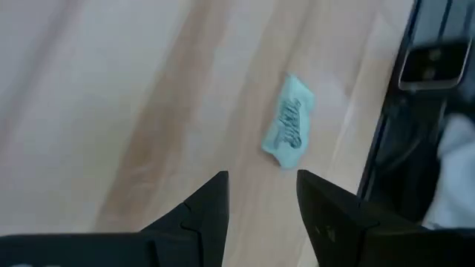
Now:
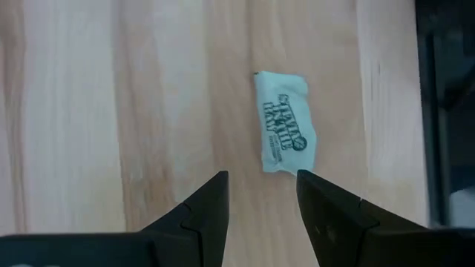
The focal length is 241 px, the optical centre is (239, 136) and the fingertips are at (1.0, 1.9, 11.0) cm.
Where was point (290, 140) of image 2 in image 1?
[292, 136]
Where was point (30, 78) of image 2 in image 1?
out of view
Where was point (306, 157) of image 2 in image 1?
[296, 154]
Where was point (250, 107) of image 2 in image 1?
[272, 99]
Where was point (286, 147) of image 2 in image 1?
[286, 140]
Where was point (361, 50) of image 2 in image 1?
[351, 101]
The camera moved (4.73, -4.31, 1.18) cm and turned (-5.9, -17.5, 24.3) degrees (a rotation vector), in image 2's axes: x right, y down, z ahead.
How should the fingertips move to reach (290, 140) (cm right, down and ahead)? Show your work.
In image 1: (292, 136)
Lens distortion: small
Corrected for the turn = (292, 136) rotated by (5.9, 17.5, -24.3) degrees = (365, 68)
Shift in x = 365 - 290 = 75 px
Pixels from centre = 365 - 239 = 126 px
Depth = (focal length * move right - pixels from centre * move ahead) / shift = (241 * 4.73 - 126 * 1.18) / 75 = (1139.93 - 148.68) / 75 = 991.25 / 75 = 13.2 cm
Right of the camera = (x - centre x) * depth / focal length = (290 - 239) * 13.2 / 241 = 2.8 cm
Down from the camera = (y - centre y) * depth / focal length = (140 - 136) * 13.2 / 241 = 0.2 cm
Offset = (right, down, depth) - fingertips = (2.8, 0.2, 13.2) - (1.0, 1.9, 11.0) = (1.8, -1.7, 2.2) cm
Between the fingers? no
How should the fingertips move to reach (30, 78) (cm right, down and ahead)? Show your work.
In image 1: out of view, so can't triangulate
Depth by eye ~ 11.3 cm
Right of the camera = (x - centre x) * depth / focal length = (30 - 239) * 11.3 / 241 = -9.8 cm
Down from the camera = (y - centre y) * depth / focal length = (78 - 136) * 11.3 / 241 = -2.7 cm
Offset = (right, down, depth) - fingertips = (-9.8, -2.7, 11.3) - (1.0, 1.9, 11.0) = (-10.8, -4.6, 0.3) cm
Between the fingers? no
